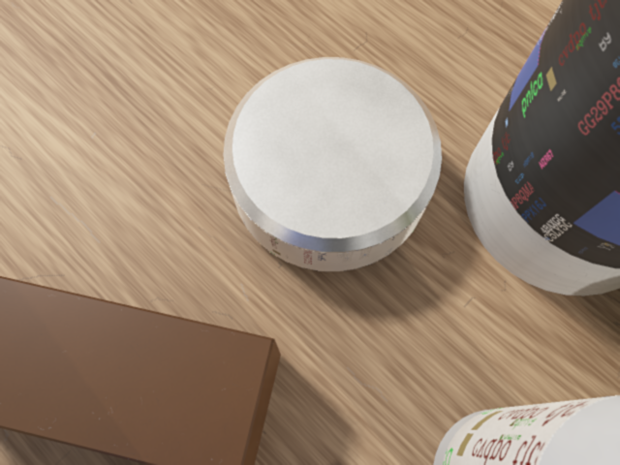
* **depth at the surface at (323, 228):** 201 millimeters
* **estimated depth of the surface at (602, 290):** 221 millimeters
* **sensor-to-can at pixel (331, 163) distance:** 210 millimeters
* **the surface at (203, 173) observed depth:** 247 millimeters
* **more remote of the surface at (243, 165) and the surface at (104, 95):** The surface at (104, 95)
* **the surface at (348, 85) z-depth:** 221 millimeters
